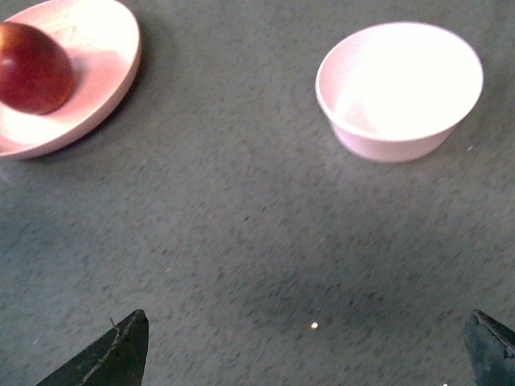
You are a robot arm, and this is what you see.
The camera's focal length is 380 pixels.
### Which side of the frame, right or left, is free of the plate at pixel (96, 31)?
right

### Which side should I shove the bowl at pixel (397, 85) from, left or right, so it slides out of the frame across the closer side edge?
left

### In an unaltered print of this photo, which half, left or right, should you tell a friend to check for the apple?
left

